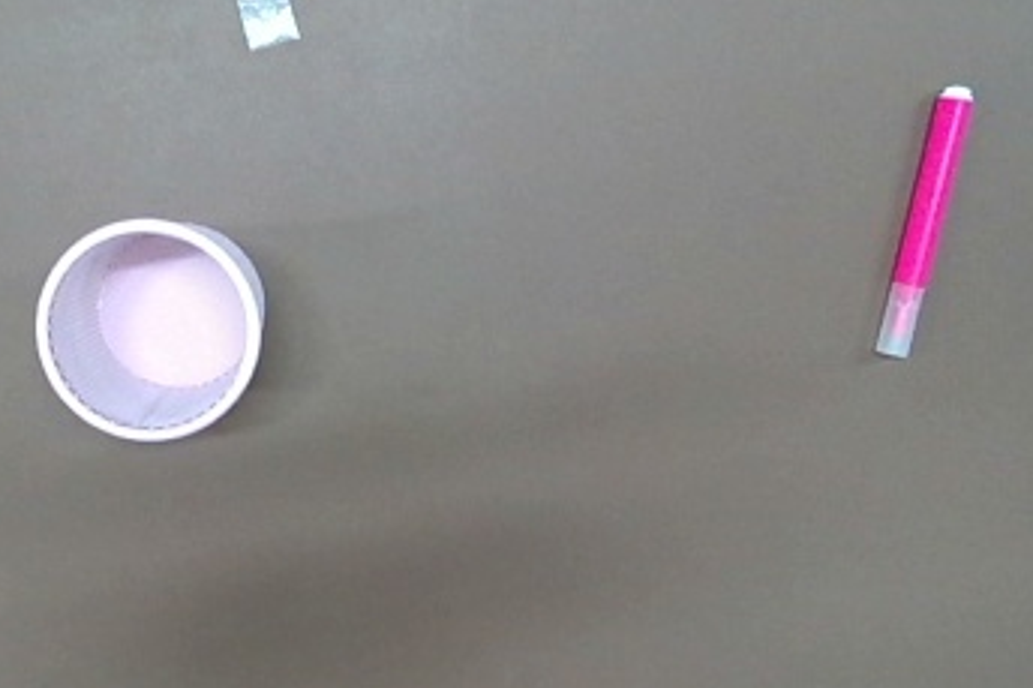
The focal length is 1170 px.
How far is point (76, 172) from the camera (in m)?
0.551
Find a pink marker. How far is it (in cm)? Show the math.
Position in the image: (953, 112)
Edge pixels: (892, 357), (959, 89)
Size in the image = √((959 - 892)² + (357 - 89)²) = 276 px
Actual size ≈ 13.0 cm
Depth = focal length · actual size / size in the image = 1170 · 13.0 / 276 = 55.1 cm
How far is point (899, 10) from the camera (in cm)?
54.6
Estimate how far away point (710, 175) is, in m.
0.557
